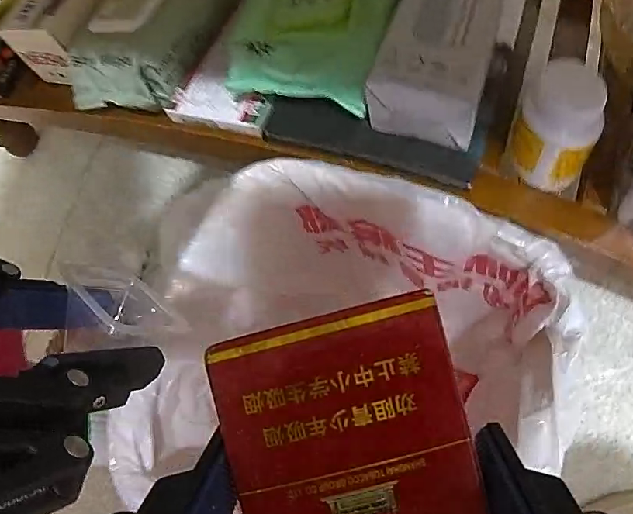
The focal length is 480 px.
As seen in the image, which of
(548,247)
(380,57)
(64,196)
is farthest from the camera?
(64,196)

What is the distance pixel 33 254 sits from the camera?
1.928 feet

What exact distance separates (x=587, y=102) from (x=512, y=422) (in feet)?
0.572

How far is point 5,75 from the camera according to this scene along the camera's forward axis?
0.423m

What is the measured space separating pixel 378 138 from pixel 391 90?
0.049 meters

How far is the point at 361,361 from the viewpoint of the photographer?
0.102m

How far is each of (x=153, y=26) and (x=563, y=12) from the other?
0.336 m

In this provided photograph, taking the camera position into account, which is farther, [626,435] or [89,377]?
[626,435]

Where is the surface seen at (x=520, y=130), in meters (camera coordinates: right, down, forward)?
(0.118, -0.078, 0.257)

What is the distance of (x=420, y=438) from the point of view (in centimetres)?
9.6

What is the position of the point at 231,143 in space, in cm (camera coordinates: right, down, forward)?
(-6.5, -8.6, 35.3)

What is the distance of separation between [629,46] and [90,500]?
0.706 m

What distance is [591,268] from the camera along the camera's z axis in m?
0.299

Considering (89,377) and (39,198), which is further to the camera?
(39,198)

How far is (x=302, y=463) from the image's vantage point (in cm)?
9.7

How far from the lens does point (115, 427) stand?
0.818 ft

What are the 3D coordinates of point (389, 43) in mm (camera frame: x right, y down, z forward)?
(41, -131, 268)

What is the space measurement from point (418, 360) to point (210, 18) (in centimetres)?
35.5

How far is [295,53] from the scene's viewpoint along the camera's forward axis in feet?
0.961

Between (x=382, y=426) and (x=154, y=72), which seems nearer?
(x=382, y=426)

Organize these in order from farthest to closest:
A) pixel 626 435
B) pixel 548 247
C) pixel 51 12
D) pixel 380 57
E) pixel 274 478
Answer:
pixel 626 435 → pixel 51 12 → pixel 380 57 → pixel 548 247 → pixel 274 478

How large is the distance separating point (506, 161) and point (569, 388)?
16.1 cm

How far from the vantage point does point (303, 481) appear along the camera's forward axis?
95 mm
